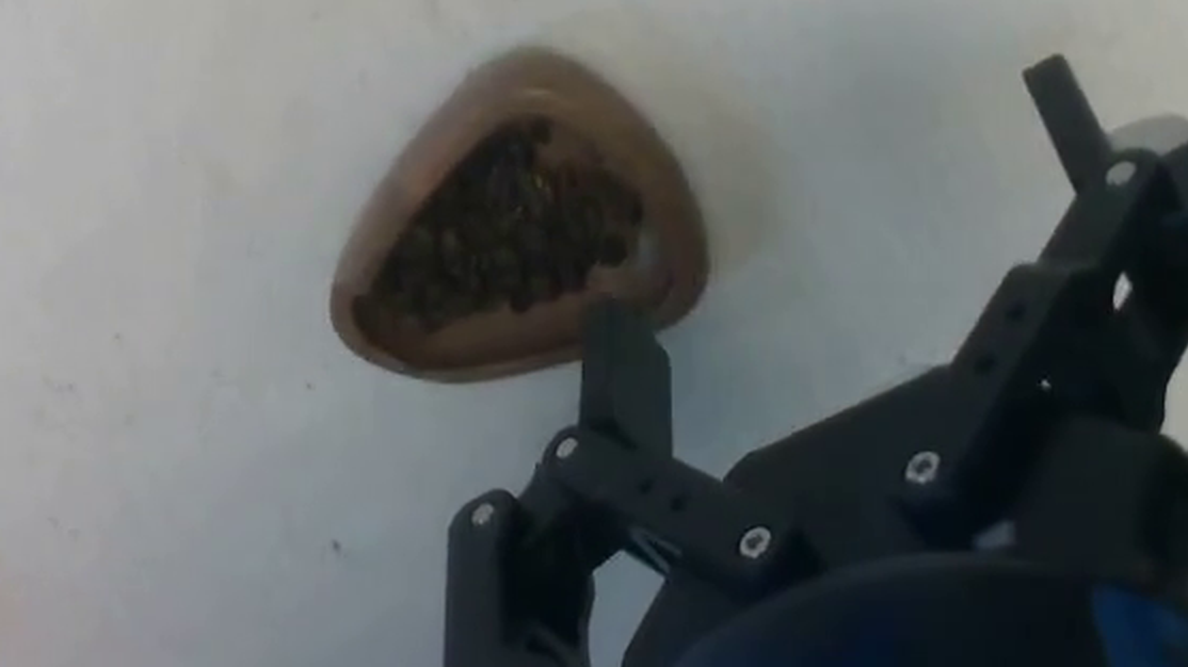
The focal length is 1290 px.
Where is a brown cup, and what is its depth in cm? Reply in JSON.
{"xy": [530, 84], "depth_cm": 28.5}
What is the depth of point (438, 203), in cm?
30.4
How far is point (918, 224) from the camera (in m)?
0.331
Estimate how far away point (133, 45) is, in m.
0.297
